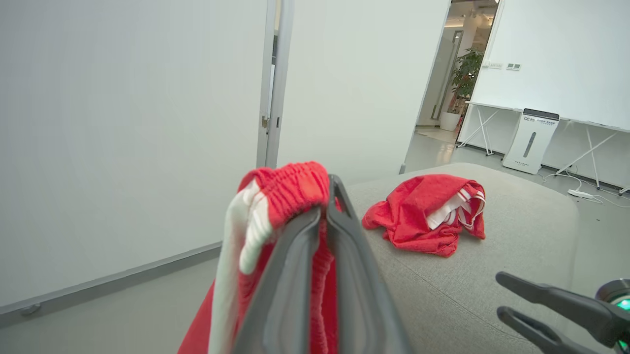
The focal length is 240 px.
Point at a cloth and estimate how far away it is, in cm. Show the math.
Location: (434, 204)
Edges: (364, 215), (482, 215)
Size in pixels = 482 - 364 = 118 px
True size ≈ 23.4 cm
Distance = focal length * true size / size in pixels = 240 * 23.4 / 118 = 47.6 cm
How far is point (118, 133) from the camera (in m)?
0.522
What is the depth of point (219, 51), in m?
0.604
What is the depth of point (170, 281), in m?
0.703
